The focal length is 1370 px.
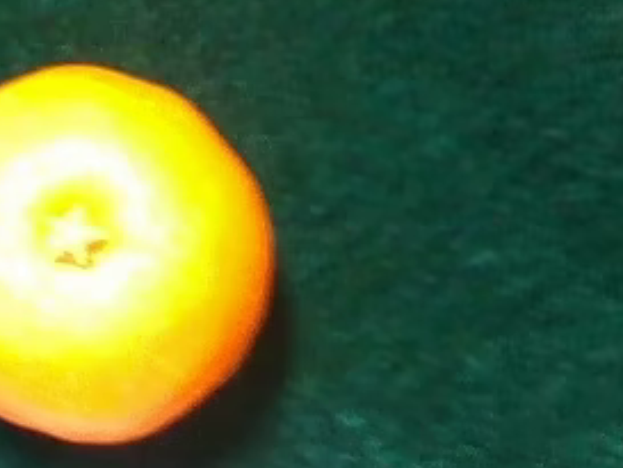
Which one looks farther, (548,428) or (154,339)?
(548,428)

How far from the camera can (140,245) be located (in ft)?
0.848

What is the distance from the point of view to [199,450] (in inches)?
12.01

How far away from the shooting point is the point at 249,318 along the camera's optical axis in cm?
27.4

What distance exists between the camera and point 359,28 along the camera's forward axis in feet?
1.050

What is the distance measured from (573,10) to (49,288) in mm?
140

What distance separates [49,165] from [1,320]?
3.1 centimetres

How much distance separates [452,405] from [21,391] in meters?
0.100

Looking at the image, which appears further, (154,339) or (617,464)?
(617,464)

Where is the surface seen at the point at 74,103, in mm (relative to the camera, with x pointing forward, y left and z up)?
(266, 46, 25)

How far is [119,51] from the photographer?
318 mm

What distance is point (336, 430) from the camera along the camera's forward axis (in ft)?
1.005

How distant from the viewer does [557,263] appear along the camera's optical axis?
31.3 cm

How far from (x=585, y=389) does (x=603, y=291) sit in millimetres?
22

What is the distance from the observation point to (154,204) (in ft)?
0.855

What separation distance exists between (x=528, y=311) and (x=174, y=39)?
0.332ft

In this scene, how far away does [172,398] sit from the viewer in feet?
0.876

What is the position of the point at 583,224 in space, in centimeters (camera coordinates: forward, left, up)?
(31.5, -6.0, 0.2)

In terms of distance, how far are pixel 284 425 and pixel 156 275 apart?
2.50 inches

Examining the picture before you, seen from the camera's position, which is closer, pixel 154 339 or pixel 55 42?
pixel 154 339

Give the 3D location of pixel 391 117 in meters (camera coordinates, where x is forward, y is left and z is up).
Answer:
(0.317, -0.018, 0.026)
